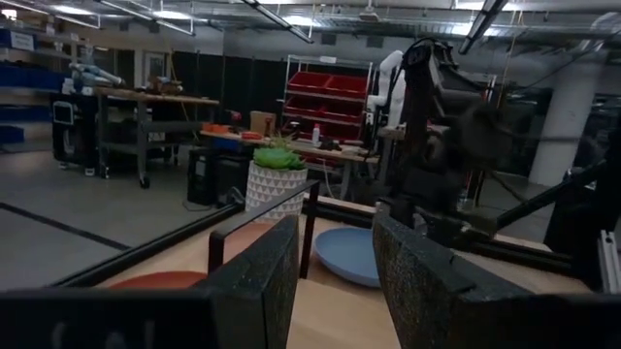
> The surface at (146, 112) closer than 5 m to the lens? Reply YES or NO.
YES
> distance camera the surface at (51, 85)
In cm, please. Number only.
401.1
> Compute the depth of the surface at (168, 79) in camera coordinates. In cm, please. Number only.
377.9
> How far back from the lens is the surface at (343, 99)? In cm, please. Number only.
362.6
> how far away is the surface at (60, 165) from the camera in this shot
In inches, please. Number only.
138.7
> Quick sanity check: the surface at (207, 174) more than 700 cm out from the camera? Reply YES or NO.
NO
